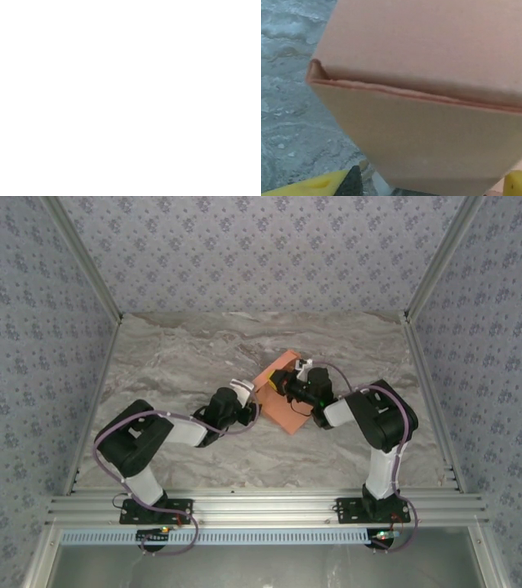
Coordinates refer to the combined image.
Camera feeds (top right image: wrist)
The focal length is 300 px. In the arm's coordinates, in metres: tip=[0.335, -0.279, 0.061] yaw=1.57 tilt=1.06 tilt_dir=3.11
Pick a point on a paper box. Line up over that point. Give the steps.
Paper box: at (445, 5)
Going straight down, the gripper lands at: (430, 187)
Gap right in the image ~ -0.001 m
Gap up in the image ~ 0.012 m
Image right, in the arm's axes = (cos(yaw), sin(yaw)) = (cos(1.57), sin(1.57)) = (0.001, 1.000)
Image up, in the arm's axes = (-sin(yaw), cos(yaw)) = (-1.000, 0.001)
Move = gap right * image right + gap up * image up = -0.001 * (0.001, 1.000) + 0.012 * (-1.000, 0.001) = (-0.012, -0.001) m
New position = tip + move = (0.335, -0.279) + (-0.012, -0.001) = (0.323, -0.280) m
Distance to move = sqrt((-0.012)**2 + (-0.001)**2) = 0.012 m
Lined up already (within 0.02 m)? 0.012 < 0.02, so yes
